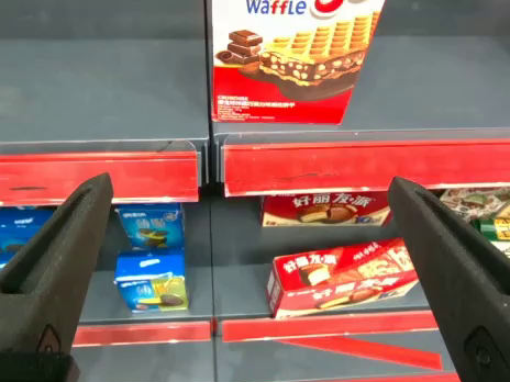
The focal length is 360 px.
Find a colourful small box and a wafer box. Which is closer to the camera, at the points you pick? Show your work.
Colourful small box: at (148, 280), depth ≈ 50.0 cm
Wafer box: at (290, 44), depth ≈ 21.8 cm
Comparison: 21.8 < 50.0
Answer: wafer box
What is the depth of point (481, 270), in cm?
8.3
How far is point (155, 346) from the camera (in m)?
0.60
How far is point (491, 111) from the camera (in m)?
0.28
